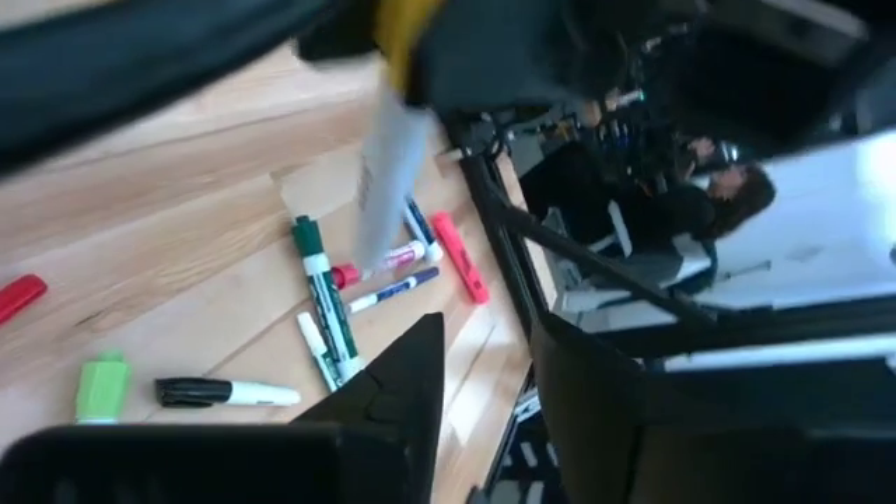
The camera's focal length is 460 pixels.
For someone standing opposite the camera and facing it, is the green-labelled marker at pixel [104, 371] to their right or left of the red-labelled marker at pixel [443, 224]? Answer in JSON.
Answer:
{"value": "right"}
If the green-labelled marker at pixel [104, 371] were pushed toward the left edge of the photo, would it get horizontally farther from the red-labelled marker at pixel [443, 224]? Answer in JSON.
Answer:
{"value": "yes"}
Does `assert z(the red-labelled marker at pixel [443, 224]) <= z(the green-labelled marker at pixel [104, 371])` pass, with z the distance along the camera's optical axis? Answer in JSON.
Answer:
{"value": "no"}
